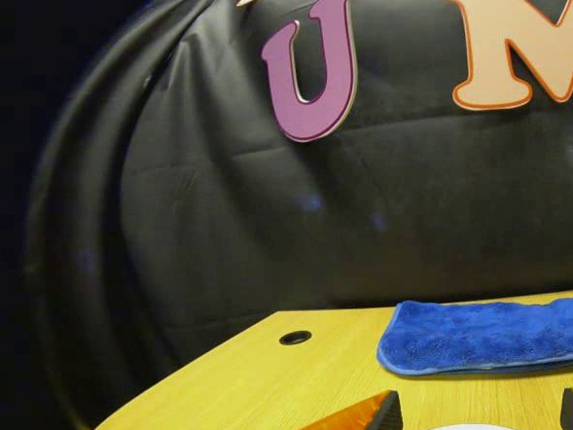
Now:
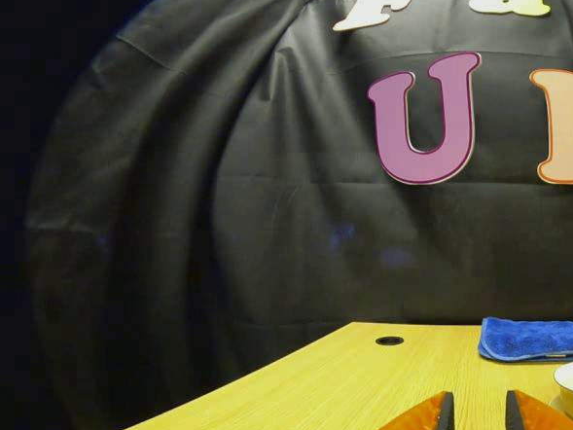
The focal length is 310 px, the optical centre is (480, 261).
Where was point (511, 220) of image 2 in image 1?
[429, 167]
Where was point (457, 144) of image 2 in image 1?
[342, 80]
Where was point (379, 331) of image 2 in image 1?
[293, 324]
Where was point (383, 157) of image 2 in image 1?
[279, 117]
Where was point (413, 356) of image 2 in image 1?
[306, 362]
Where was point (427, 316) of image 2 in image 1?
[356, 297]
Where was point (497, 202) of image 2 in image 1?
[409, 146]
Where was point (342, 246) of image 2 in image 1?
[248, 227]
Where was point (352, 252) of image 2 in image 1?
[259, 233]
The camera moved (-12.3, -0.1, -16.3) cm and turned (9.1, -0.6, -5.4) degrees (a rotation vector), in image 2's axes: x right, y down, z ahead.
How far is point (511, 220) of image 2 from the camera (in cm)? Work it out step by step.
Match in image 1: (429, 167)
Lens distortion: too large to triangulate
Depth ≈ 63.3 cm
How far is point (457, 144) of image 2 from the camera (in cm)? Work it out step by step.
Match in image 1: (342, 80)
Lens distortion: too large to triangulate
Depth ≈ 54.8 cm
